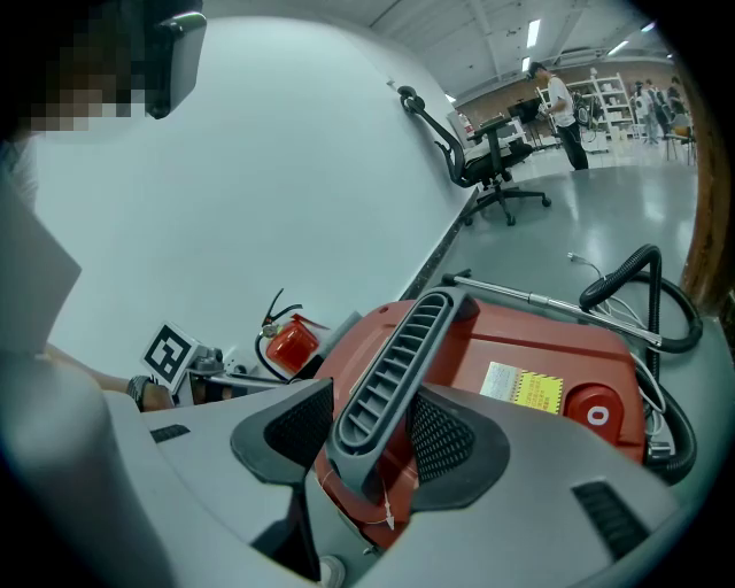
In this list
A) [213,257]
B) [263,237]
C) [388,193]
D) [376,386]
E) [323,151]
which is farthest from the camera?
[388,193]

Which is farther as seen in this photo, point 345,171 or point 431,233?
point 431,233

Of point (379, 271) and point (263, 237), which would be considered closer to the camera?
point (263, 237)

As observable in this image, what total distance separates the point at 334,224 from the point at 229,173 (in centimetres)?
38.6

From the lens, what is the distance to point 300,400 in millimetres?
64

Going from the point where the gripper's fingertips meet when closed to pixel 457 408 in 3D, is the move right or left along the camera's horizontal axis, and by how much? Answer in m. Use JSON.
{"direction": "right", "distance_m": 0.041}

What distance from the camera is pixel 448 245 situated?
1101 mm

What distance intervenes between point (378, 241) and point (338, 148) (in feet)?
1.438

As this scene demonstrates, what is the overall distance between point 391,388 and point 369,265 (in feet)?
2.118

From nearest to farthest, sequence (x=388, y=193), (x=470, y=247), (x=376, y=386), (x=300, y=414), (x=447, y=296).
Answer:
(x=300, y=414), (x=376, y=386), (x=447, y=296), (x=388, y=193), (x=470, y=247)

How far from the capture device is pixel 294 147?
0.484m

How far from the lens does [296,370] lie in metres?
0.422

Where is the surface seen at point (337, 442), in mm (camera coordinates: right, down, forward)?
(-16, 73, 70)

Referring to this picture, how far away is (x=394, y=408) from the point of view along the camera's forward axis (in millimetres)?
71

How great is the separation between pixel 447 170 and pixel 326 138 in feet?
3.617

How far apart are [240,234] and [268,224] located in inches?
3.45

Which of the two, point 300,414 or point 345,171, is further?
point 345,171

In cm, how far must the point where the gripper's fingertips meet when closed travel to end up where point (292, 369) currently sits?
39.8

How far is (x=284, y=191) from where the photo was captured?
48.2cm

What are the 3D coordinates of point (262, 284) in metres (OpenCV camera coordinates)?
(-0.315, -0.031, 0.459)

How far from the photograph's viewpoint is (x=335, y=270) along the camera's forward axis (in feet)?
2.004

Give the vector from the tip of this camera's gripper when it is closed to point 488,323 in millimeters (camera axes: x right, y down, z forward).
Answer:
(97, -31, 11)

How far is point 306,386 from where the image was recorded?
0.076 meters

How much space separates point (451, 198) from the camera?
1.208 m

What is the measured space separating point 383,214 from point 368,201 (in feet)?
0.303

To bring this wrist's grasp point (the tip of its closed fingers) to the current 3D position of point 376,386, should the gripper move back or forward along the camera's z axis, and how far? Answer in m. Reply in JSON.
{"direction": "back", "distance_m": 0.022}

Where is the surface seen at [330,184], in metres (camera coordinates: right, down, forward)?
(-0.152, -0.417, 0.583)
